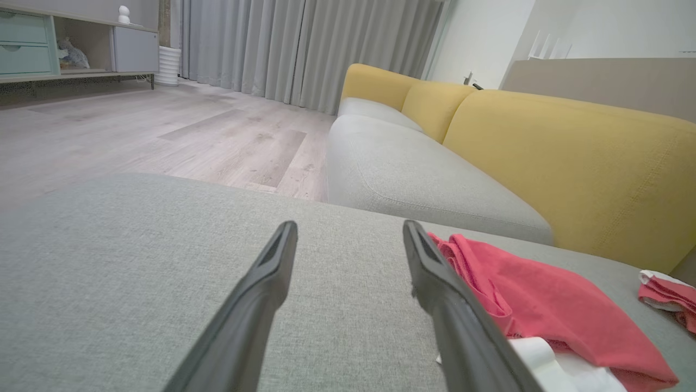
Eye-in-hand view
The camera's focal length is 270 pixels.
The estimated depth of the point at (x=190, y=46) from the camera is 310.2cm.
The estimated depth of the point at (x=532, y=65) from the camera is 141.6cm.
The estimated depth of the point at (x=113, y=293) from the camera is 18.6cm.
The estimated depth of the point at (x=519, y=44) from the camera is 155.8cm.
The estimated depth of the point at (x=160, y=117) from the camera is 170.1cm.
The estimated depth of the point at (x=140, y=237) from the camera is 24.4cm.
